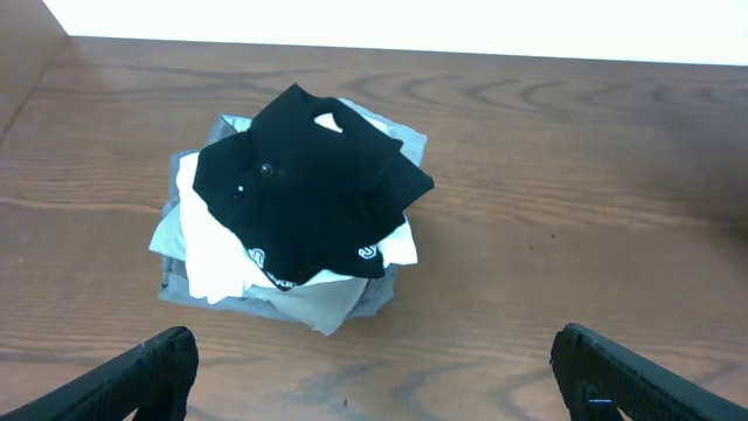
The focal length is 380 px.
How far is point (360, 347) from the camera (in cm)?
43.9
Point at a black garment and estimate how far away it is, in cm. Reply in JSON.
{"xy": [310, 187], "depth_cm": 37.1}
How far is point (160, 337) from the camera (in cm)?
8.2
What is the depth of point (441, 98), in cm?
63.4
